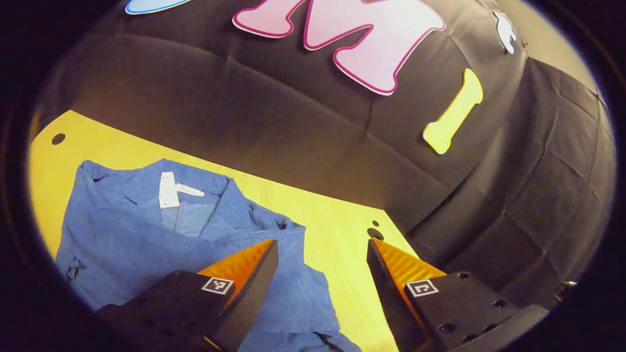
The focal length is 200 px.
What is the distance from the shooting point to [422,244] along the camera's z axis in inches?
30.32

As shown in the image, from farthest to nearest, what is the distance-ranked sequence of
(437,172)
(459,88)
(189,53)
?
(437,172) > (459,88) > (189,53)

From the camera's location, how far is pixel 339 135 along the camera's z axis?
403mm

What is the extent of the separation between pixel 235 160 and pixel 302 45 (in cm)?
30.5

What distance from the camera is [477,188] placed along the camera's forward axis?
611 mm

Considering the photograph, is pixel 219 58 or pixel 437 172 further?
pixel 437 172

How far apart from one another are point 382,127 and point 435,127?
0.15 m

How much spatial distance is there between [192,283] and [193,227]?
8.86 inches

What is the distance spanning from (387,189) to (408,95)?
0.31 metres

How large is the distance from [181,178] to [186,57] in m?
0.26

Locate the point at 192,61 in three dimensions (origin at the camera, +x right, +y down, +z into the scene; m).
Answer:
(-0.226, -0.235, 0.250)

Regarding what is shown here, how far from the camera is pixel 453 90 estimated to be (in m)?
0.34

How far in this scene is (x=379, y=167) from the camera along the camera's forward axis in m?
0.47

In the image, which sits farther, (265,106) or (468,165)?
(468,165)

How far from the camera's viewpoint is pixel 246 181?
1.418ft

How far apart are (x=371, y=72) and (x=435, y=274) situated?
36.4 centimetres

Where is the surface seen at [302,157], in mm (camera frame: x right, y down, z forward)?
(-24, -46, 435)

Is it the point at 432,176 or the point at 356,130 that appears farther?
the point at 432,176

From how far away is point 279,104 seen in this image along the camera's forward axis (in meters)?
0.34

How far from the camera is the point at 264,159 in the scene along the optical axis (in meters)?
0.43

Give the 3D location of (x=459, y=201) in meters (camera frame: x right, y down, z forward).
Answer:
(0.615, 0.125, 0.658)

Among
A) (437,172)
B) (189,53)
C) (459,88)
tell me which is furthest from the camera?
(437,172)

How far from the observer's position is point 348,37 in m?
0.26
